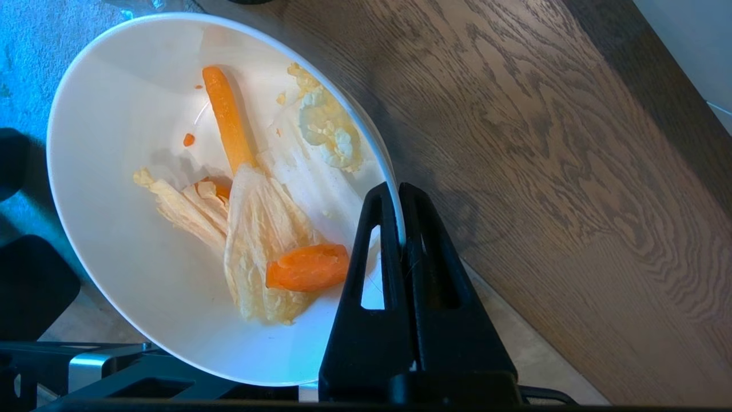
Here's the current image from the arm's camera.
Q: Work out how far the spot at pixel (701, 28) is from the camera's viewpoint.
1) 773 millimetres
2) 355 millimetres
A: 2
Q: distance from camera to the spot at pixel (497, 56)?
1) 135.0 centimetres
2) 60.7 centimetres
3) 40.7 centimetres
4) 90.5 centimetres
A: 2
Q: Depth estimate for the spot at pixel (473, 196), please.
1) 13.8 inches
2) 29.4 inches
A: 2
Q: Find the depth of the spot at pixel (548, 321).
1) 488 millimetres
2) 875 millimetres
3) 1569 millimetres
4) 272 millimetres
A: 2
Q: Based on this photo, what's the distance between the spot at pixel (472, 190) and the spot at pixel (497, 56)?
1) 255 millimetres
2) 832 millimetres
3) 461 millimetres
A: 1
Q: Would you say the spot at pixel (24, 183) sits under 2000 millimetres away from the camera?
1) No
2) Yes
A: 2
